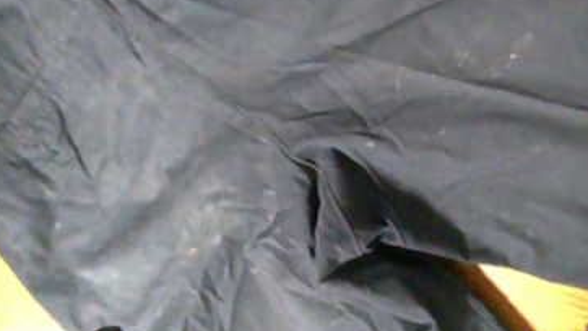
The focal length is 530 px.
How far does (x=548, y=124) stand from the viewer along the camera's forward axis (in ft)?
0.931

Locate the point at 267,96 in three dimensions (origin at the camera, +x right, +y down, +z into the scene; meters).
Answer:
(-0.015, -0.043, 0.335)

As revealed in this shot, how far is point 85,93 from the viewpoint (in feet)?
1.241

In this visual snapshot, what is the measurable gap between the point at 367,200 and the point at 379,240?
0.026 m

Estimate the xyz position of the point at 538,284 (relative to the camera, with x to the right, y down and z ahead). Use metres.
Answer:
(0.150, 0.073, 0.307)

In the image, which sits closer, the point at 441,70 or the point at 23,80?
the point at 441,70

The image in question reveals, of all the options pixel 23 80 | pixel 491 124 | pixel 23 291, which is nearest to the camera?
pixel 491 124

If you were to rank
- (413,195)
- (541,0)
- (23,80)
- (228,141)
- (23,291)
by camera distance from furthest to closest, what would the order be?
1. (23,291)
2. (23,80)
3. (228,141)
4. (413,195)
5. (541,0)

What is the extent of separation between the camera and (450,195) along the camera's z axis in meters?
0.312

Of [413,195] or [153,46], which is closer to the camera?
[413,195]

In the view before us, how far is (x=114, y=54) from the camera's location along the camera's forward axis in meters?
0.363

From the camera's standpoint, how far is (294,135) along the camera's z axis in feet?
1.100

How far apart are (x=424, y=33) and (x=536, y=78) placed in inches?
2.65

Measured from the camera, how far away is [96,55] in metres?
0.368

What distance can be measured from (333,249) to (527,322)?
13.3cm

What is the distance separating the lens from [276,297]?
36.6 cm

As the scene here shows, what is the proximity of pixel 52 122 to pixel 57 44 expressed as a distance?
56 millimetres

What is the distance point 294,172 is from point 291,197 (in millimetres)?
16

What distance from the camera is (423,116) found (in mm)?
306

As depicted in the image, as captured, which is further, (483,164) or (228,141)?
(228,141)

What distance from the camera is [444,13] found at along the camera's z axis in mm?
288

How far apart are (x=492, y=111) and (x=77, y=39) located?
0.274 meters

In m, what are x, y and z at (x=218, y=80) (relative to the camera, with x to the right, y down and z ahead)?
(-0.046, -0.054, 0.343)
